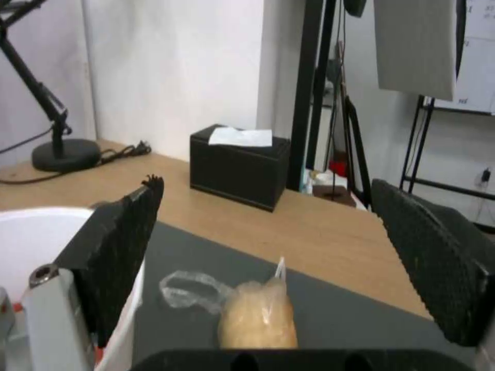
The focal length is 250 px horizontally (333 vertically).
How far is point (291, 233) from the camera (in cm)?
46.4
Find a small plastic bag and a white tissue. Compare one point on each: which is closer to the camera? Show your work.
Small plastic bag: at (257, 320), depth ≈ 23.1 cm
White tissue: at (222, 135), depth ≈ 53.5 cm
Depths: 23.1 < 53.5
Answer: small plastic bag
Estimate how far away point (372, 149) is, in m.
2.655
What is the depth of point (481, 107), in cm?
210.7
